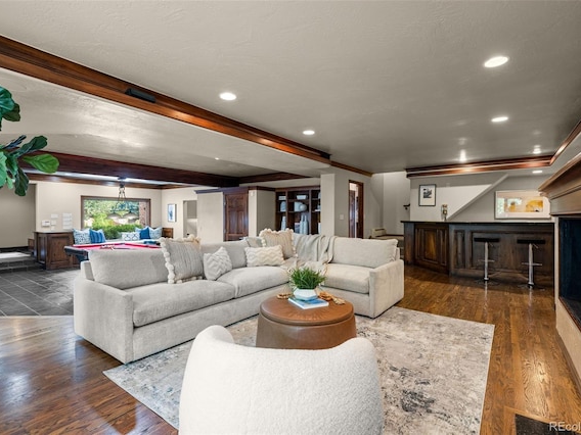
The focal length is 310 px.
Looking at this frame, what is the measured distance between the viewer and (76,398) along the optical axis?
6.67 ft

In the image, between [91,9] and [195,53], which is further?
[195,53]

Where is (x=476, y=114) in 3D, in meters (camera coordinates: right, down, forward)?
(2.08, -1.15, 3.45)

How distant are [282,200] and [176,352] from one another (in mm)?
5755

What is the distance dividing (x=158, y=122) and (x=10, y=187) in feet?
5.71

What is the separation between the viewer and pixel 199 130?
10.9ft

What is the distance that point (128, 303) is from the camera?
8.07ft

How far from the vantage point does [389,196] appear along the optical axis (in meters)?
10.3

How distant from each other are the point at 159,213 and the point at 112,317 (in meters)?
8.75

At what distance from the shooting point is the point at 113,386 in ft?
7.14

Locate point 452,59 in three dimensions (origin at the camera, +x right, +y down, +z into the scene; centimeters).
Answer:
(116, -113, 220)

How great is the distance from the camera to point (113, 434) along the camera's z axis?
1707 millimetres

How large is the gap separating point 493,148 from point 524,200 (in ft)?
9.56

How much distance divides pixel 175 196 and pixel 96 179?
245 cm

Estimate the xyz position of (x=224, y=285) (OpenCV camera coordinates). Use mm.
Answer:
(-722, 744, 3347)

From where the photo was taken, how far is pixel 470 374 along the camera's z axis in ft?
7.73

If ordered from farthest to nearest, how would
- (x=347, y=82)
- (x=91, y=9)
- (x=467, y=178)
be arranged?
(x=467, y=178) > (x=347, y=82) > (x=91, y=9)

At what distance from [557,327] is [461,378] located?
151 centimetres

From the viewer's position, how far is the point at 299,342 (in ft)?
7.11

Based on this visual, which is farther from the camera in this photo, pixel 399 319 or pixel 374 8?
pixel 399 319

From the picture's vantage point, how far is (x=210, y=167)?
285 inches

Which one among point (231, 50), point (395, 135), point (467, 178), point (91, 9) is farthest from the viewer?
point (467, 178)

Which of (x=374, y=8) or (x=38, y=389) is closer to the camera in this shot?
(x=374, y=8)
